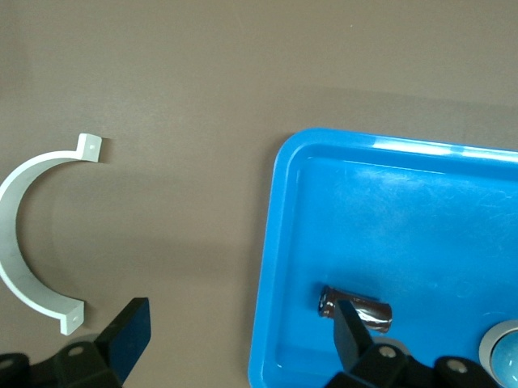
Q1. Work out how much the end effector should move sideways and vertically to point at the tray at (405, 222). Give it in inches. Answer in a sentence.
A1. In the wrist camera view, aligning the jaws with the tray at (405, 222) takes a move of 5.8 inches right and 1.0 inches up.

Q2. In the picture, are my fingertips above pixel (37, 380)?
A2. Yes.

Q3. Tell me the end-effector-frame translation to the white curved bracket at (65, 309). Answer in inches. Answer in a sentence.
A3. The TCP reaches the white curved bracket at (65, 309) after a tool-frame translation of 7.3 inches left, 2.5 inches down and 5.6 inches forward.

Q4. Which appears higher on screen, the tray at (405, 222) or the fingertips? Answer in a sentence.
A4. In the image, the tray at (405, 222) appears higher than the fingertips.

